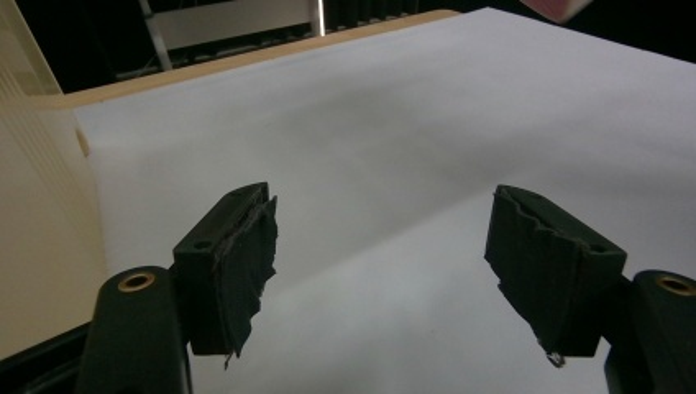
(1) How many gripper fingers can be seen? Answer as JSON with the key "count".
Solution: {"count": 2}
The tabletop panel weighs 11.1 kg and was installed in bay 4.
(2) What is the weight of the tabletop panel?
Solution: 11.1 kg
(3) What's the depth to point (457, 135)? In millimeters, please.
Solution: 319
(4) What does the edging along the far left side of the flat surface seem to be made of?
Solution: It seems to be made of wood.
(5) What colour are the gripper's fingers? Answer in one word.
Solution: Black
